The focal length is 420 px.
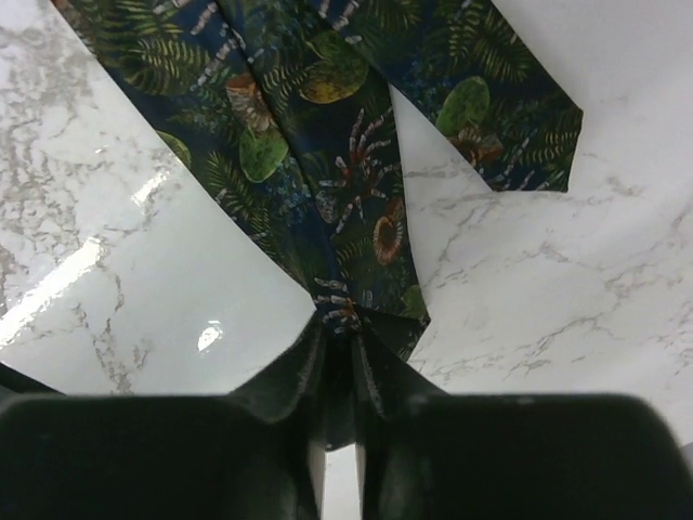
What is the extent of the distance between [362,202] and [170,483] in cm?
11.6

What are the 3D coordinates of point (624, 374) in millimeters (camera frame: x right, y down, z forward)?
(148, 60, 221)

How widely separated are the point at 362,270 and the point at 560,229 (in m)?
0.081

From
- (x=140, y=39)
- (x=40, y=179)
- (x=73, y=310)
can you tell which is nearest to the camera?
(x=140, y=39)

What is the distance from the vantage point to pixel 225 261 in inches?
6.17

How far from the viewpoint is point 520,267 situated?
173 millimetres

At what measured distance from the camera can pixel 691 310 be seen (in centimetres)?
19.8

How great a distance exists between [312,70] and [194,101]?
35mm

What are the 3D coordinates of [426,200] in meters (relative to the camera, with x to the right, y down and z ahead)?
(0.029, -0.021, 0.151)

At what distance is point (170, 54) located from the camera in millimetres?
114

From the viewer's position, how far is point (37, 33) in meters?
0.111

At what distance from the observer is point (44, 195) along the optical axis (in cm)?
13.5

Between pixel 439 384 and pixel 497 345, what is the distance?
1.38 inches

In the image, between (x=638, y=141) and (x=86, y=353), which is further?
(x=86, y=353)

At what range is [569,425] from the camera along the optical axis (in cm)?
3.3

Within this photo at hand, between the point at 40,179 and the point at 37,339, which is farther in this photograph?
the point at 37,339

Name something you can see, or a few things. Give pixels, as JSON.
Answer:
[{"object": "tie", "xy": [314, 130]}]

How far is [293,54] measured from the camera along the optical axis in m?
0.114
